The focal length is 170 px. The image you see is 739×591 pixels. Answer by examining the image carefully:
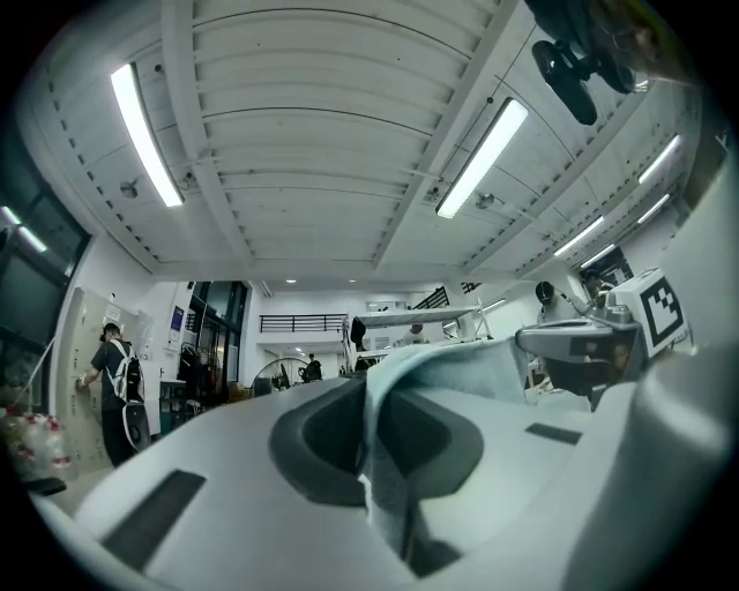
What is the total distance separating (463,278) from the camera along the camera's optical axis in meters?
3.236

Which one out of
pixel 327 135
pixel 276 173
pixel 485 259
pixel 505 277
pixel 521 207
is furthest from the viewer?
pixel 505 277

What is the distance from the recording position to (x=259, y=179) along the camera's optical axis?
1.283m

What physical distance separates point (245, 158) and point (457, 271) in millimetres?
3605

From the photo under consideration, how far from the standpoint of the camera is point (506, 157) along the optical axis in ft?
4.009

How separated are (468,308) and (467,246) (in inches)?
44.44

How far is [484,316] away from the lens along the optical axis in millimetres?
2294

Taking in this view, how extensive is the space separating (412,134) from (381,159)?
34.4cm

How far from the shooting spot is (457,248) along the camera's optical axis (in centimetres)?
273.0

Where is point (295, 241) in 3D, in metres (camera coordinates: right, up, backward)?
(-0.972, 0.651, -2.150)

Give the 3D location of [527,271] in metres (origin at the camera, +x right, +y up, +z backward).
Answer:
(4.033, 0.497, -3.549)

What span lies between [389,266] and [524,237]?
2.643 m

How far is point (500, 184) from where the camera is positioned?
152.7 centimetres

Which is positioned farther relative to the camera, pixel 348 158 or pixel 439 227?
pixel 439 227

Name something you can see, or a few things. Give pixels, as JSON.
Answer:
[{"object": "cloth", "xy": [387, 462]}]

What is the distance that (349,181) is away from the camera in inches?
58.90

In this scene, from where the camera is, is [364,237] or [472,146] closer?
[472,146]

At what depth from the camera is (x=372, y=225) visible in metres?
2.093
